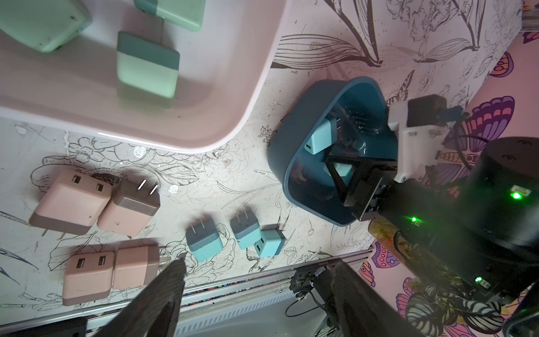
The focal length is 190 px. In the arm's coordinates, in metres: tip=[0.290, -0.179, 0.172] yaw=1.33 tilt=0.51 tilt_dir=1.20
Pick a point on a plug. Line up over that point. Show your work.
Plug: pixel (70, 207)
Going straight down, the gripper lands at: (192, 146)
Offset right in the picture ≈ -0.112 m
Offset up in the picture ≈ -0.019 m
Picture right, in the arm's axes = (cos(yaw), sin(yaw)) = (cos(1.33), sin(1.33)) = (0.238, 0.971)
Picture up, in the arm's axes = (-sin(yaw), cos(yaw)) = (-0.971, 0.238)
Move = offset right × picture right + offset up × picture up = -0.112 × (0.238, 0.971) + (-0.019) × (-0.971, 0.238) = (-0.008, -0.113) m
Goal = tip + move = (0.290, -0.179) + (-0.008, -0.113) = (0.282, -0.292) m
Distance to move = √((-0.008)² + (-0.113)²) = 0.113 m
Lined up to begin with (within 0.02 m)? 0.113 ≥ 0.02, so no
